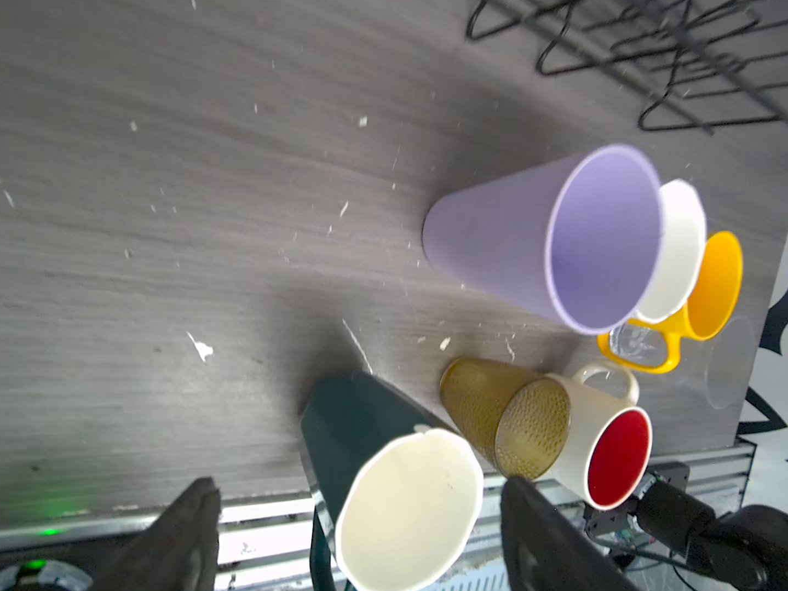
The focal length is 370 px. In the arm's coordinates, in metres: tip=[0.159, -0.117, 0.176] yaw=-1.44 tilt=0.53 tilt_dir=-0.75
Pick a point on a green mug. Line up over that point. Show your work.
Green mug: pixel (387, 515)
Where the gripper would land: (251, 342)
Error right in the picture ≈ 0.059 m
Error up in the picture ≈ -0.081 m
Picture right, in the arm's axes = (cos(yaw), sin(yaw)) = (cos(-1.44), sin(-1.44)) = (0.130, -0.991)
Picture up, in the arm's axes = (-sin(yaw), cos(yaw)) = (0.991, 0.130)
Move = error right × picture right + error up × picture up = 0.059 × (0.130, -0.991) + (-0.081) × (0.991, 0.130) = (-0.073, -0.069) m
Goal = tip + move = (0.159, -0.117) + (-0.073, -0.069) = (0.086, -0.186) m
Distance to move = √((-0.073)² + (-0.069)²) = 0.100 m
Lined up before moving (within 0.02 m)? 0.100 ≥ 0.02, so no
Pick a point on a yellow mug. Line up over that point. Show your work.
Yellow mug: pixel (705, 312)
Where the gripper would land: (251, 342)
Error right in the picture ≈ 0.377 m
Error up in the picture ≈ 0.001 m
Picture right, in the arm's axes = (cos(yaw), sin(yaw)) = (cos(-1.44), sin(-1.44)) = (0.130, -0.991)
Picture up, in the arm's axes = (-sin(yaw), cos(yaw)) = (0.991, 0.130)
Move = error right × picture right + error up × picture up = 0.377 × (0.130, -0.991) + 0.001 × (0.991, 0.130) = (0.050, -0.373) m
Goal = tip + move = (0.159, -0.117) + (0.050, -0.373) = (0.209, -0.490) m
Distance to move = √(0.050² + (-0.373)²) = 0.376 m
Lined up before moving (within 0.02 m)? 0.376 ≥ 0.02, so no
